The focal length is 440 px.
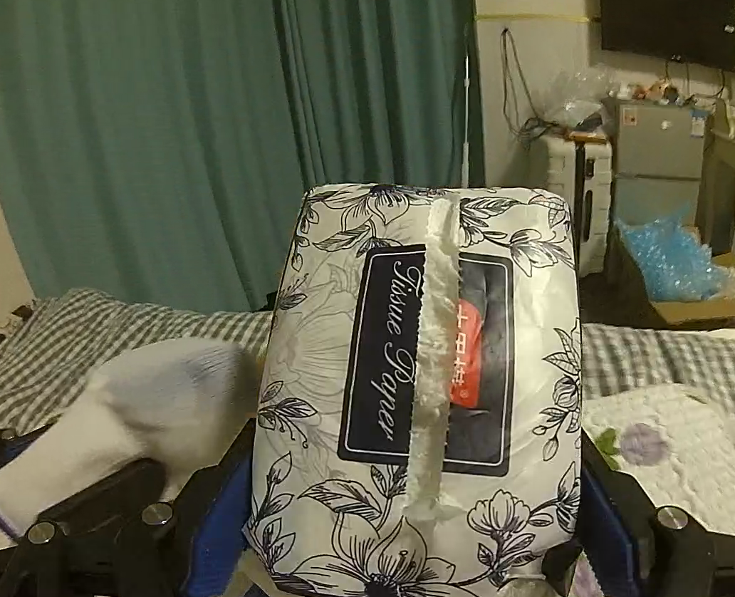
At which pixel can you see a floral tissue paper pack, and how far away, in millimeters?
[424,402], 94 millimeters

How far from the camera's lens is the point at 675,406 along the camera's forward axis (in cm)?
32.6

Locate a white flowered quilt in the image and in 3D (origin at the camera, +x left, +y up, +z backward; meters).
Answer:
(666, 473), at (-0.241, -0.144, -0.277)

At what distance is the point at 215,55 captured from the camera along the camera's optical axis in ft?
4.596

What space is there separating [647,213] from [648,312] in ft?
1.631

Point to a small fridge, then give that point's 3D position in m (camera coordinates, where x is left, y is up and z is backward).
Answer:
(659,145), at (-1.110, 0.608, -1.355)

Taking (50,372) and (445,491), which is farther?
(50,372)

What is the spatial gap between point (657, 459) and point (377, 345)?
12.96 inches

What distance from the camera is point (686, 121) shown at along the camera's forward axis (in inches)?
50.25

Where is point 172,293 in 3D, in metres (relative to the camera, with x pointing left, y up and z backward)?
(0.629, 0.020, -1.321)

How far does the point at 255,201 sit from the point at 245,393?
68.20 inches

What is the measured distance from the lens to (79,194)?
0.936m

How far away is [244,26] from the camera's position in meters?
1.546

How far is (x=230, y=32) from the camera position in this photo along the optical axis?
1462mm

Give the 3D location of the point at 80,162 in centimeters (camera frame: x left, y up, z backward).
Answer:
(75.1, 34.9, -92.0)

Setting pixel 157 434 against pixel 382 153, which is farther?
pixel 382 153

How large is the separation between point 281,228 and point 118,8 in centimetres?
124.5

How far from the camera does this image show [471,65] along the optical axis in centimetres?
177.0

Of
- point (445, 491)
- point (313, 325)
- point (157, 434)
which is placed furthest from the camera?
point (157, 434)

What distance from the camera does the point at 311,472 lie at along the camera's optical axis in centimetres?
9.2
